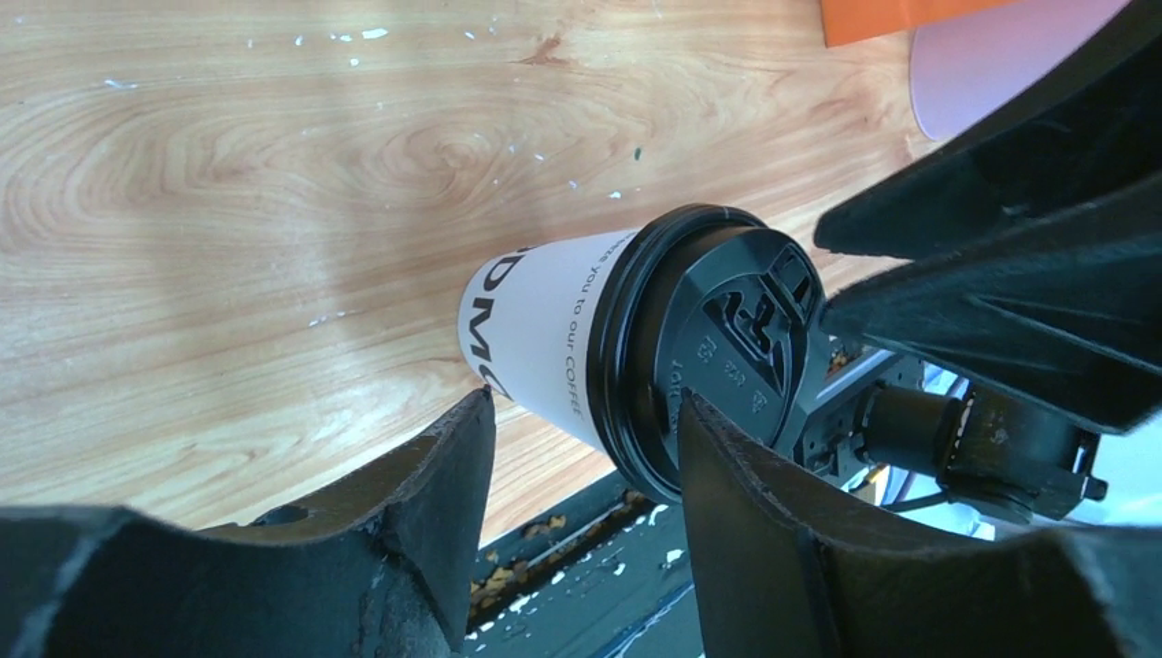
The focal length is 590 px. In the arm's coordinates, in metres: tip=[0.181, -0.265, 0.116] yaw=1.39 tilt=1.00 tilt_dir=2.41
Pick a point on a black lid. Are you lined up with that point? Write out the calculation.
Black lid: pixel (711, 295)
Going straight down, the gripper lands at: (412, 357)
Offset right in the picture ≈ 0.033 m
Offset up in the picture ≈ 0.027 m
Picture right, in the arm's axes = (cos(yaw), sin(yaw)) = (cos(1.39), sin(1.39)) = (0.180, 0.984)
Picture up, in the arm's axes = (-sin(yaw), cos(yaw)) = (-0.984, 0.180)
Move = offset right × picture right + offset up × picture up = 0.033 × (0.180, 0.984) + 0.027 × (-0.984, 0.180) = (-0.021, 0.037) m
Target = tip + move = (0.181, -0.265) + (-0.021, 0.037) = (0.160, -0.228) m
Length of the move = √((-0.021)² + 0.037²) = 0.043 m
Lined up (within 0.02 m)? 0.043 ≥ 0.02, so no
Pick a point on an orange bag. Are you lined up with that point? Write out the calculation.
Orange bag: pixel (844, 30)
Going straight down, the gripper lands at: (412, 357)
Offset right in the picture ≈ 0.281 m
Offset up in the picture ≈ 0.193 m
Picture right, in the arm's axes = (cos(yaw), sin(yaw)) = (cos(1.39), sin(1.39)) = (0.180, 0.984)
Picture up, in the arm's axes = (-sin(yaw), cos(yaw)) = (-0.984, 0.180)
Move = offset right × picture right + offset up × picture up = 0.281 × (0.180, 0.984) + 0.193 × (-0.984, 0.180) = (-0.139, 0.311) m
Target = tip + move = (0.181, -0.265) + (-0.139, 0.311) = (0.042, 0.046) m
Length of the move = √((-0.139)² + 0.311²) = 0.341 m
Lined up (within 0.02 m)? 0.341 ≥ 0.02, so no
